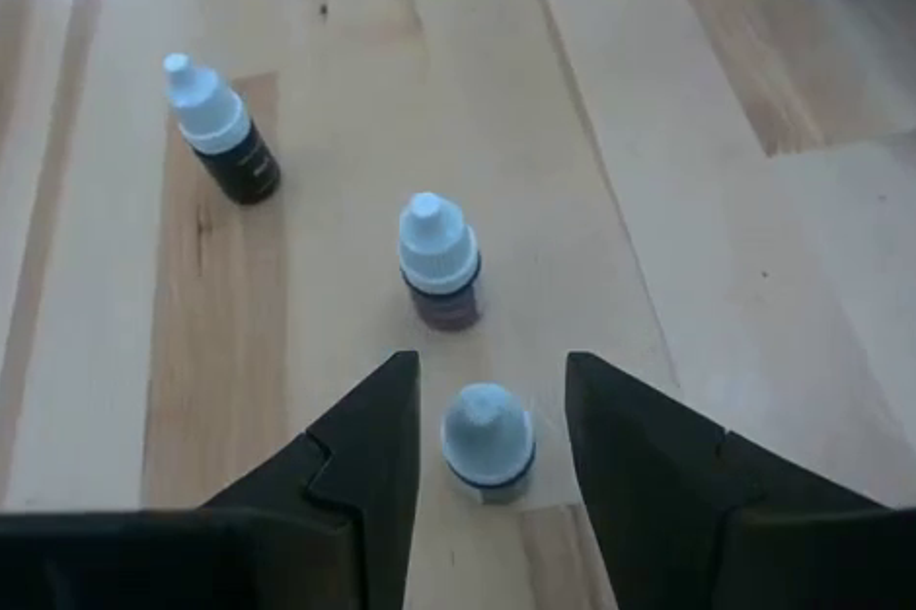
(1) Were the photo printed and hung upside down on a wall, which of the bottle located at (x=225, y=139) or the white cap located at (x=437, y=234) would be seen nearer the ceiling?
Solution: the white cap
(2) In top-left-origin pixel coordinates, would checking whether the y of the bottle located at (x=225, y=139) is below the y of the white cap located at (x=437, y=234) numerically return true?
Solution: yes
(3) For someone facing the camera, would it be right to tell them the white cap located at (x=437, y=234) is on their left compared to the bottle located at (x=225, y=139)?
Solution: yes
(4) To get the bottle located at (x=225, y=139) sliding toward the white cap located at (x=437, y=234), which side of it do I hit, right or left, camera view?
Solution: left
